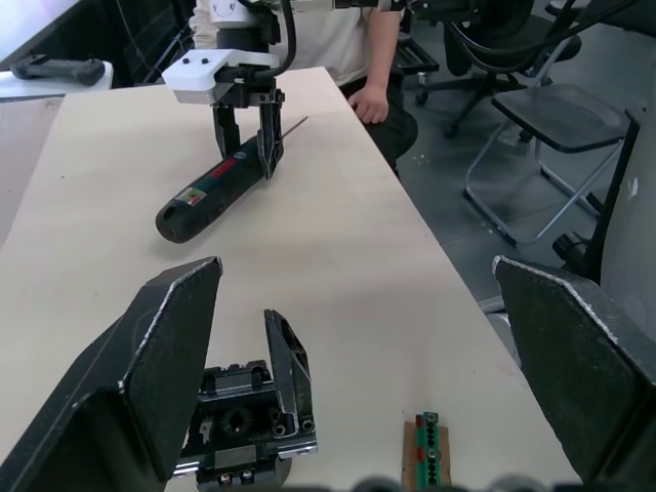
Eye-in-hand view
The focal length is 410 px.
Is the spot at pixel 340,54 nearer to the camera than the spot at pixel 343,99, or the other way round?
The spot at pixel 343,99

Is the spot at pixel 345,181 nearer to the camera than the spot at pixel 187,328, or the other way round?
The spot at pixel 187,328

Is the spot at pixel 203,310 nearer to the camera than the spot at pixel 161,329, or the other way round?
The spot at pixel 161,329

